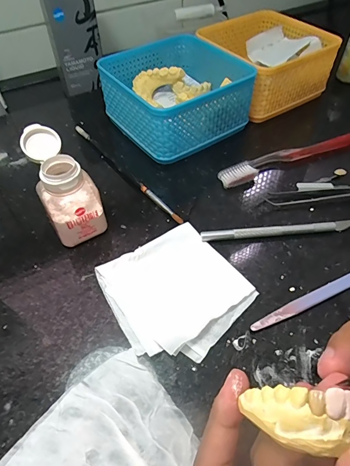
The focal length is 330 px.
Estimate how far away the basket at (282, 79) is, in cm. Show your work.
Edges: (196, 32), (341, 43)
Actual span parallel to the image plane ≈ 18.2 cm
Span in pixels = √((341 − 196)² + (43 − 32)²) = 145 px
Depth = focal length × actual span ÷ span in pixels = 330 × 18.2 ÷ 145 = 41.4 cm
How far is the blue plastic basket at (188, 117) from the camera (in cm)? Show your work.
Edges: (99, 77), (256, 77)
Actual span parallel to the image plane ≈ 17.5 cm
Span in pixels = 256 − 99 = 157 px
Depth = focal length × actual span ÷ span in pixels = 330 × 17.5 ÷ 157 = 36.8 cm
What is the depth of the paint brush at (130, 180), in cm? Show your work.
Edges: (75, 127), (181, 224)
Actual span parallel to the image plane ≈ 14.5 cm
Span in pixels = √((181 − 75)² + (224 − 127)²) = 144 px
Depth = focal length × actual span ÷ span in pixels = 330 × 14.5 ÷ 144 = 33.2 cm
